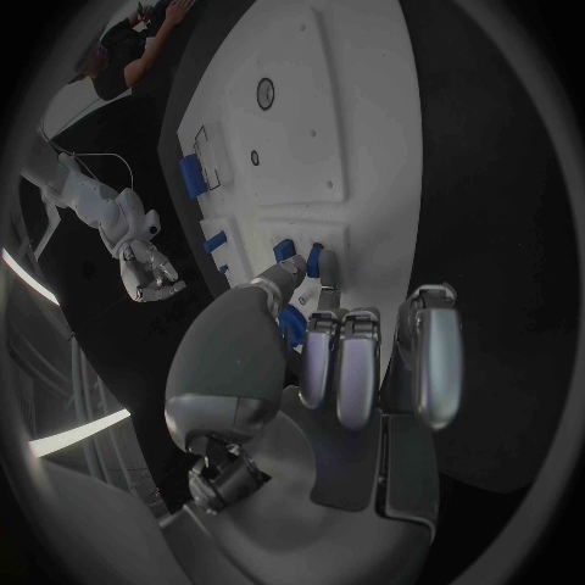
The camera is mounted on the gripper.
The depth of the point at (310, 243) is 0.145 meters.
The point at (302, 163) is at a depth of 0.109 meters.
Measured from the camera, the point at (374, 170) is 0.085 meters away.
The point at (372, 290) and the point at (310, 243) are 0.065 meters apart.
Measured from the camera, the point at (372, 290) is 0.133 meters away.
